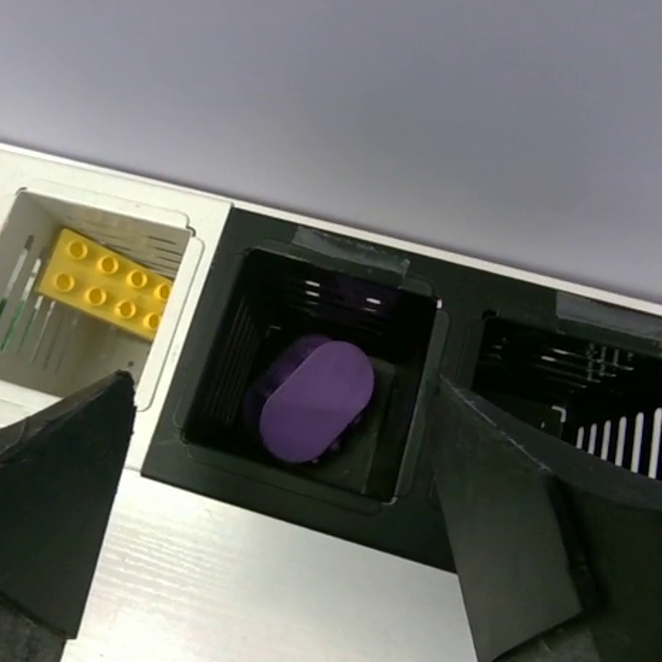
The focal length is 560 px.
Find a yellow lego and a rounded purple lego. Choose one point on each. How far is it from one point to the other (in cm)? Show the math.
Yellow lego: pixel (108, 279), depth ≈ 26.3 cm
Rounded purple lego: pixel (314, 397), depth ≈ 26.8 cm
Gap in the image plane ≈ 11.2 cm
Depth gap = 26.8 - 26.3 = 0.5 cm
Straight-line distance = √(gap in the image plane² + depth gap²) = √(11.2² + 0.5²) = 11.2 cm
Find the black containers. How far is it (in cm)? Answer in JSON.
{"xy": [299, 479], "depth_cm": 18.9}
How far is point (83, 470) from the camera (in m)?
0.118
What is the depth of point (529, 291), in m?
0.206
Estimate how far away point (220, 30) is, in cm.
23.5
